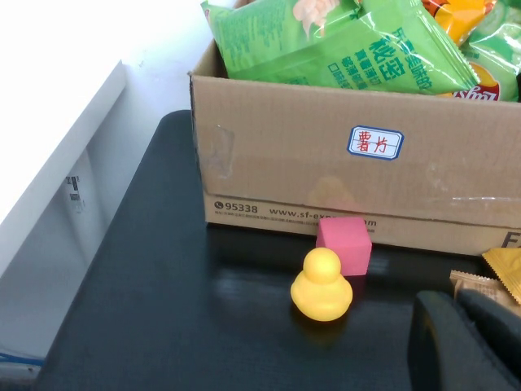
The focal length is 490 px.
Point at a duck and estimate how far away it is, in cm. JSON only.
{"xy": [321, 292], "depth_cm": 36.5}
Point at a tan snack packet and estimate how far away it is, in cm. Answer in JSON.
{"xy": [503, 261], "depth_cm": 39.4}
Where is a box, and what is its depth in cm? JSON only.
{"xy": [291, 155], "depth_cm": 37.6}
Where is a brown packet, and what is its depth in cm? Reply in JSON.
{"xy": [461, 280], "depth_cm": 39.6}
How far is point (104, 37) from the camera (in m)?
0.570
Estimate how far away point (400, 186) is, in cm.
37.8
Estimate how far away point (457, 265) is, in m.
0.411
